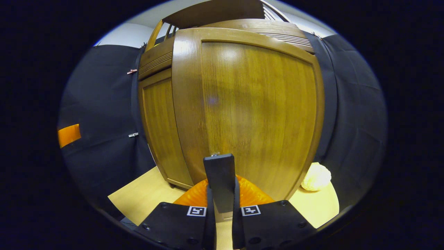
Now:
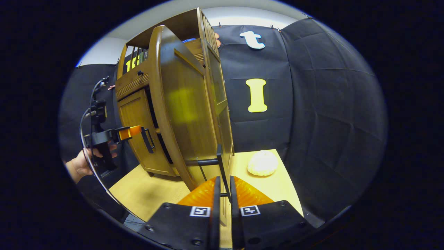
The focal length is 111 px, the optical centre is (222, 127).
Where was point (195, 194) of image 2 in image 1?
on the gripper
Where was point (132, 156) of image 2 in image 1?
[147, 153]
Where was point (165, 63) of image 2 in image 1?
moved
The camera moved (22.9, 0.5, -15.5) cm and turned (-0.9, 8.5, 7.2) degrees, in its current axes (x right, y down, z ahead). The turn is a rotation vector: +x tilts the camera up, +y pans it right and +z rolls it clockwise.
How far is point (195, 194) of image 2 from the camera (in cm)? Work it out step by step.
In image 1: it moves with the camera, so can't triangulate
Depth ≈ 8.7 cm
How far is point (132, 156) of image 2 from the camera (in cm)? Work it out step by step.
In image 1: (147, 153)
Lens distortion: too large to triangulate
Depth ≈ 83.2 cm
